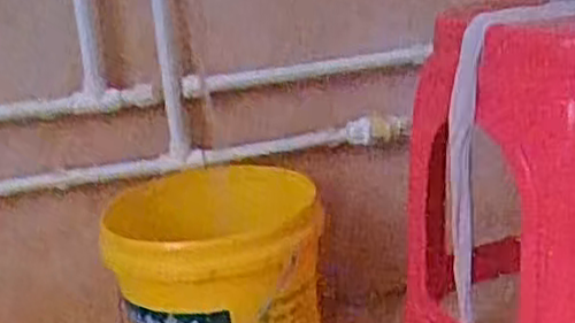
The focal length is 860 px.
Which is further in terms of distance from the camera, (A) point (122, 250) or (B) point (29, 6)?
(B) point (29, 6)

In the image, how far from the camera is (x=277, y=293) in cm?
99.7

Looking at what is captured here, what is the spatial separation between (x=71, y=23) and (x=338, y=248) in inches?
23.10

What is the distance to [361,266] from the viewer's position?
142.6cm

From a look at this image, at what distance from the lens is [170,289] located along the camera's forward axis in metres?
0.966

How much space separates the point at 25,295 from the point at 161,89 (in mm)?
354

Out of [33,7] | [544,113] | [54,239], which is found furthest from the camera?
[54,239]

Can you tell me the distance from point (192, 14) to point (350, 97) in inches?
11.64

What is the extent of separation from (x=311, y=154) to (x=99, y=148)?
309 millimetres

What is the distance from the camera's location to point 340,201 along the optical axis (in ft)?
4.474

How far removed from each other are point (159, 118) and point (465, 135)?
447mm

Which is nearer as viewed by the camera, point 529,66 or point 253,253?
point 529,66

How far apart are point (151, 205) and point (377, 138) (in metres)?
0.343

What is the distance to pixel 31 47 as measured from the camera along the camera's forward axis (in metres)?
1.107

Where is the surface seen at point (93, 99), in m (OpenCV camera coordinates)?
(-0.258, -0.083, 1.154)

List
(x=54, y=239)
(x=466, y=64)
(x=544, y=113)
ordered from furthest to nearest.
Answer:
(x=54, y=239) > (x=544, y=113) > (x=466, y=64)

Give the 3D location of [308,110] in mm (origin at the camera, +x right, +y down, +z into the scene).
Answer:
(32, -77, 1326)

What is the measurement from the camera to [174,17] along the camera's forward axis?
1.119 metres

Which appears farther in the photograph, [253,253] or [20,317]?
[20,317]

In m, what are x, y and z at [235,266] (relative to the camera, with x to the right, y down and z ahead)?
(-0.058, 0.116, 0.956)

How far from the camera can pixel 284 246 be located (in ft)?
3.210

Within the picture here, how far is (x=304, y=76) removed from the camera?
1.246 meters

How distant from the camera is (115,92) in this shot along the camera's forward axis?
44.76 inches
